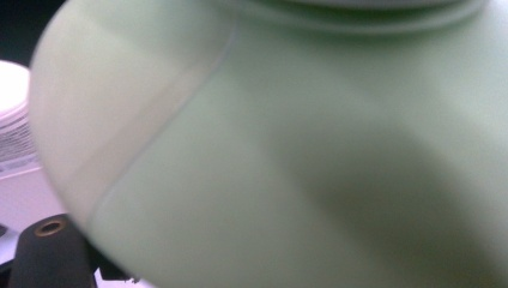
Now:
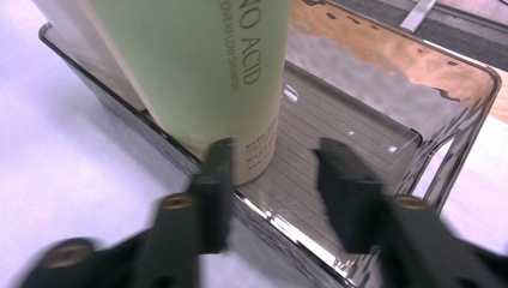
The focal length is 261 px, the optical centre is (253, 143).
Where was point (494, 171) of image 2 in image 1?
out of view
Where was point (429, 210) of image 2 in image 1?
on the gripper
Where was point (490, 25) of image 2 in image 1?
out of view
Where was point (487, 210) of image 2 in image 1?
out of view
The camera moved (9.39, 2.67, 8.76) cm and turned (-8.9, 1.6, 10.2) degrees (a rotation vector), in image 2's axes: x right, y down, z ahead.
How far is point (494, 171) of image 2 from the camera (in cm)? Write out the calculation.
In image 1: out of view, so can't triangulate
Estimated depth ≈ 20.2 cm
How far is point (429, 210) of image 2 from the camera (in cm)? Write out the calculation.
In image 1: it moves with the camera, so can't triangulate
Estimated depth ≈ 6.5 cm
